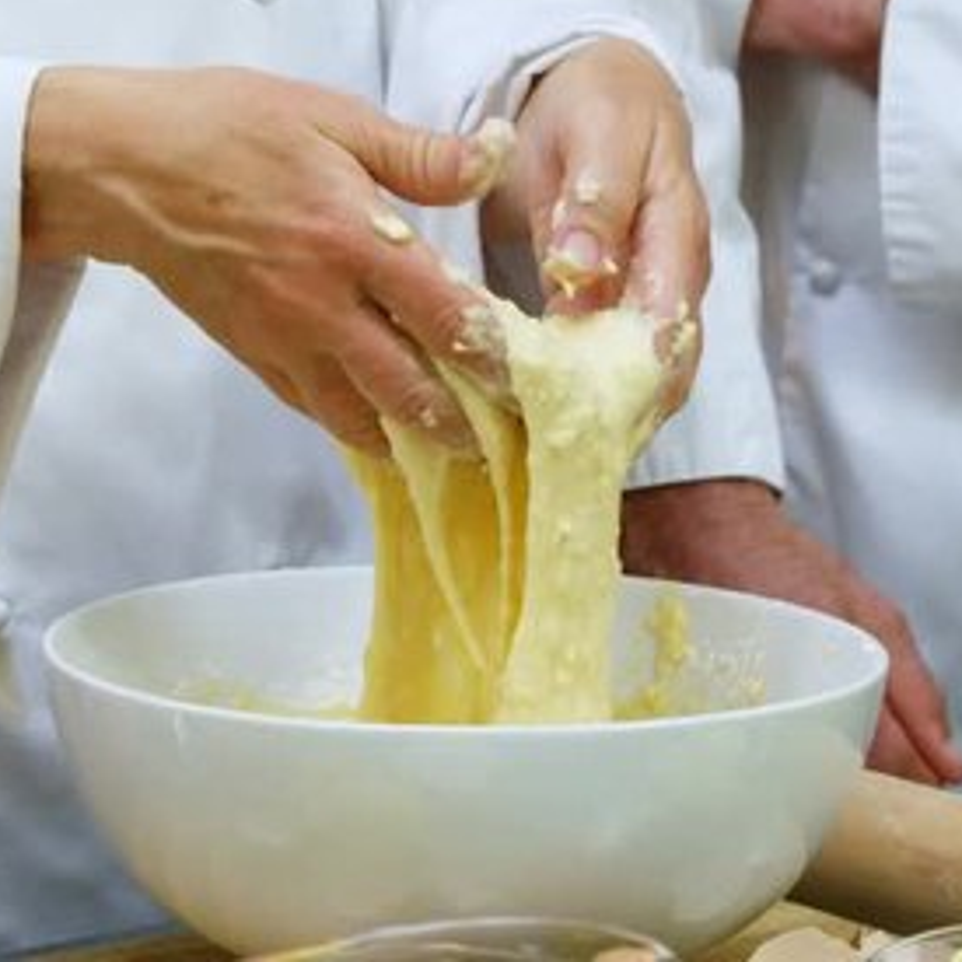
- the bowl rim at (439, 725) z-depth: 1.5m
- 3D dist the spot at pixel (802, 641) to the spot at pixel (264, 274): 0.2m
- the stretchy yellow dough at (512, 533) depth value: 1.6m
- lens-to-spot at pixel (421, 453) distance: 1.5m
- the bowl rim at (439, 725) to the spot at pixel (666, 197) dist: 0.2m
